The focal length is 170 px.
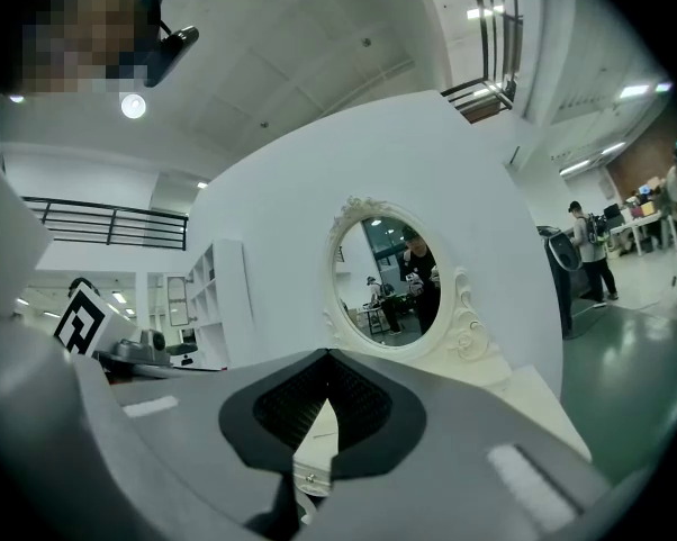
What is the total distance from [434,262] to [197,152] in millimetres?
5588

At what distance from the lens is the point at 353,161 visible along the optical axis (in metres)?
0.742

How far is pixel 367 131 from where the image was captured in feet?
2.304

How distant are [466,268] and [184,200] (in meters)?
5.034

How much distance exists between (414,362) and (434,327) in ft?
0.531

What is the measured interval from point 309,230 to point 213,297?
100.3cm

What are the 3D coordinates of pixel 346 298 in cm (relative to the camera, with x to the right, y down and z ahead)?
(3.9, 13.1, 78.3)

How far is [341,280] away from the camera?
2.621ft

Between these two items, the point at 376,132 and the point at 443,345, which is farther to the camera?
the point at 376,132

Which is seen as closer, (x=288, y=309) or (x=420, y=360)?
(x=420, y=360)

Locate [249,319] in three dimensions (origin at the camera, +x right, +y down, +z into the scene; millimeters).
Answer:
(-676, 379, 1172)

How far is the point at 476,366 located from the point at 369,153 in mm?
952

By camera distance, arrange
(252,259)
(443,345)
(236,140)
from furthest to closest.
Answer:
(236,140) → (252,259) → (443,345)

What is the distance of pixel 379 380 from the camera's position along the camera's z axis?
0.231ft

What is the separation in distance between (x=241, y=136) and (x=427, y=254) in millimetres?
5344

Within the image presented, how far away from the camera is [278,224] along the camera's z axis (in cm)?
104.9

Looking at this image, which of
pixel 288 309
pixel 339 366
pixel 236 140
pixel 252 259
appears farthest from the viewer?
pixel 236 140

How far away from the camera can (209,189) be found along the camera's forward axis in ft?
6.533

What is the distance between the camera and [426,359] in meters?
0.551

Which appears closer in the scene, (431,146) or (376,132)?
(431,146)

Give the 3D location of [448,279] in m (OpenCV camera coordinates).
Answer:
(0.367, 0.031, 0.516)

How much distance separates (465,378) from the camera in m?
0.405

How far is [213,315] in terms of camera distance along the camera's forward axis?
3.731ft
